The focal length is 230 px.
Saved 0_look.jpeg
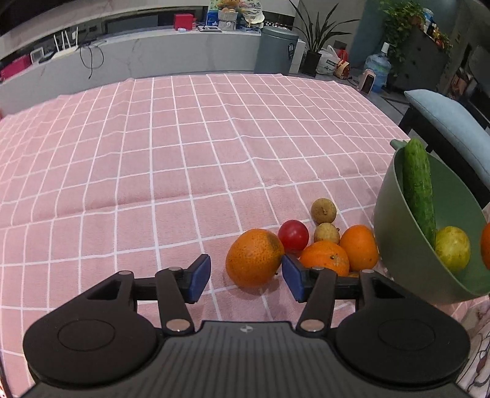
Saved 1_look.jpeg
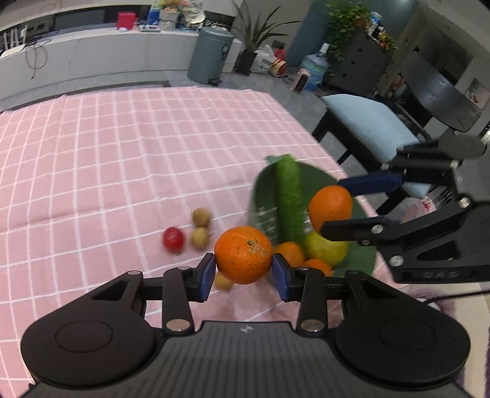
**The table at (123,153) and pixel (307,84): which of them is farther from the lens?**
Pixel (307,84) sits farther back.

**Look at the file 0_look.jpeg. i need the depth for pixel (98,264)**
The camera is 163 millimeters from pixel (98,264).

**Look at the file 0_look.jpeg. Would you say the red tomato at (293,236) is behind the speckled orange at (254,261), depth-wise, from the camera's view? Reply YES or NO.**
YES

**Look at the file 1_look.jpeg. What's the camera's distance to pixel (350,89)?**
Approximately 2547 millimeters.

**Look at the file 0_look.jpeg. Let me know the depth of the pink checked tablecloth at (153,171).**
It's roughly 236 millimeters from the lens.

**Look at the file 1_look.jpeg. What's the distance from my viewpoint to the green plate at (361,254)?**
Around 292 millimeters.

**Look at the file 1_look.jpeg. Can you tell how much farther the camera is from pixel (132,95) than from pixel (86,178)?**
About 156 millimeters further away.

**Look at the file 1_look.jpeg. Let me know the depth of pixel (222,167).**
Its depth is about 382 millimeters.

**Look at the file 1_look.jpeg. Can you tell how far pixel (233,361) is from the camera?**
That's 44 millimeters.

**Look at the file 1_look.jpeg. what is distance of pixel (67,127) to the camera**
310 millimeters or so.

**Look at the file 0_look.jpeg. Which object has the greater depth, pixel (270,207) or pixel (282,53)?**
Pixel (282,53), by depth.

